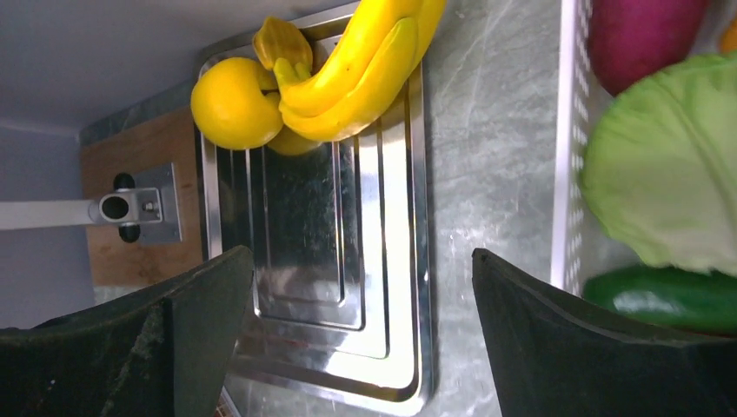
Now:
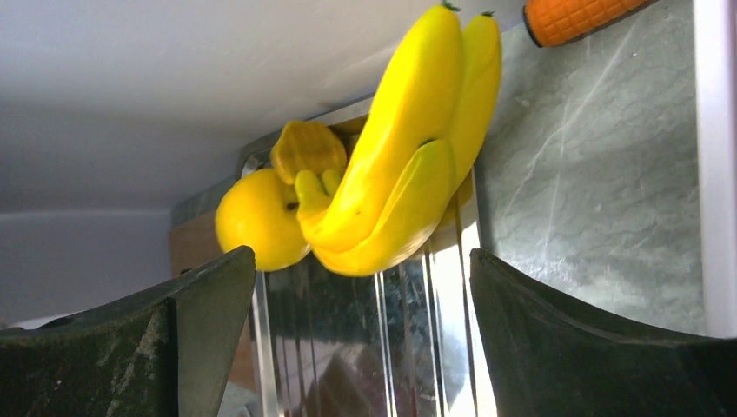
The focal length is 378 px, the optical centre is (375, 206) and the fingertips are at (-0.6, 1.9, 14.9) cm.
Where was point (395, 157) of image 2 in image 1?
[383, 24]
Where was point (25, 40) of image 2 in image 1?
out of view
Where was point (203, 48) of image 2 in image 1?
out of view
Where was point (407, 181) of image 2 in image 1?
[389, 42]
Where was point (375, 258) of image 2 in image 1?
[355, 109]
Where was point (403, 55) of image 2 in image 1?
out of view
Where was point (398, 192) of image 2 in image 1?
[382, 51]
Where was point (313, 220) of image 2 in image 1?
[299, 85]
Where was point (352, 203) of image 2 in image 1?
[344, 61]
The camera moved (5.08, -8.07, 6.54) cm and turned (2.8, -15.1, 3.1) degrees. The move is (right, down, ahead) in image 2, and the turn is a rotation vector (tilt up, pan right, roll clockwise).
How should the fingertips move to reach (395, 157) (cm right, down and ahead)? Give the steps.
In image 1: (383, 24)
Lens distortion: small
Without the rotation = (383, 24) rotated by (-2.8, 15.1, -3.1) degrees = (474, 37)
Parallax in y = 37 − 157 = -120 px
Pixels from centre = 37 − 206 = -169 px
Depth = (focal length × move down − pixels from centre × move ahead) ÷ parallax = (378 × (-8.07) − (-169) × 6.54) ÷ (-120) = (-3050.46 − (-1105.26)) ÷ (-120) = -1945.2 ÷ (-120) = 16.2 cm
Right of the camera = (x − centre x) × depth ÷ focal length = (395 − 375) × 16.2 ÷ 378 = 0.9 cm
Down from the camera = (y − centre y) × depth ÷ focal length = (157 − 206) × 16.2 ÷ 378 = -2.1 cm
Offset = (right, down, depth) − fingertips = (0.9, -2.1, 16.2) − (-0.6, 1.9, 14.9) = (1.5, -4.0, 1.3) cm
Between the fingers? no
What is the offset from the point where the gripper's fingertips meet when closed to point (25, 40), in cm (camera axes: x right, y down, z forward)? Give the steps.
In image 1: out of view, so can't triangulate
Depth by eye ≈ 17.1 cm
Right of the camera ≈ -16.0 cm
Down from the camera ≈ -7.6 cm
Offset = (right, down, depth) − fingertips = (-16.0, -7.6, 17.1) − (-0.6, 1.9, 14.9) = (-15.4, -9.5, 2.2) cm
Between the fingers? no
